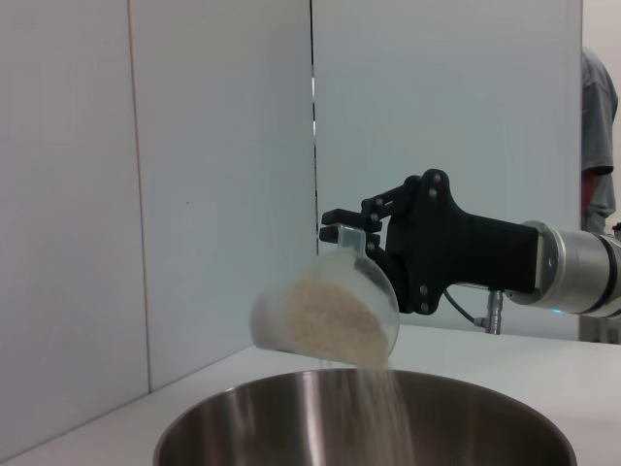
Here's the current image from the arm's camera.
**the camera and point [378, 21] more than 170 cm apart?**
no

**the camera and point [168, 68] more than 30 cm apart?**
yes

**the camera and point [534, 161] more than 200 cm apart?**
no

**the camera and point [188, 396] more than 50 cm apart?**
yes

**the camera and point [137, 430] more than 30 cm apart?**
yes

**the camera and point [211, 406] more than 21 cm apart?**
yes

